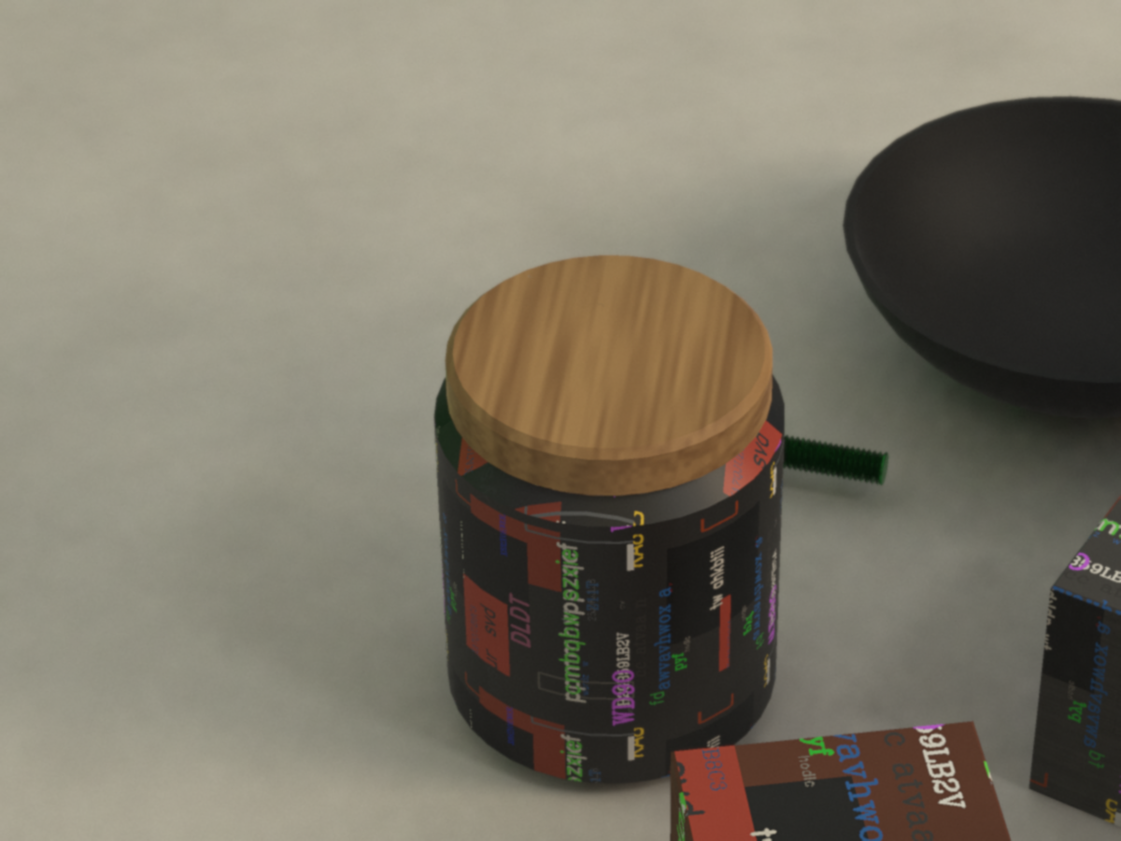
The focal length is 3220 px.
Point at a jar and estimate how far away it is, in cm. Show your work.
Pixel: (609, 516)
Edges: (609, 255), (609, 782)
Apparent span = 782 - 255 = 527 px
Physical span ≈ 13.5 cm
Depth = focal length * physical span / apparent span = 3220 * 13.5 / 527 = 82.5 cm
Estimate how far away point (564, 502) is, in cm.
77.2
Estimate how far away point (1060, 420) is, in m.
0.945
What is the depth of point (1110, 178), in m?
1.003
